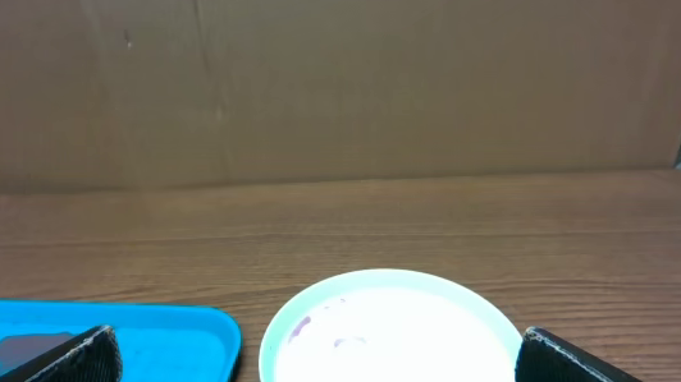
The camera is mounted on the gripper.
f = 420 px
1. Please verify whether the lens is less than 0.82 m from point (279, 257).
Yes.
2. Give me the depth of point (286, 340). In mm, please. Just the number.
316
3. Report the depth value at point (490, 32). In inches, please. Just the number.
21.6
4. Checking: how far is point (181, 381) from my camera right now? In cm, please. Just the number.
30.1
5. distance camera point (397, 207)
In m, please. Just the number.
0.552
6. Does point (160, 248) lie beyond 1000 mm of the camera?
No.
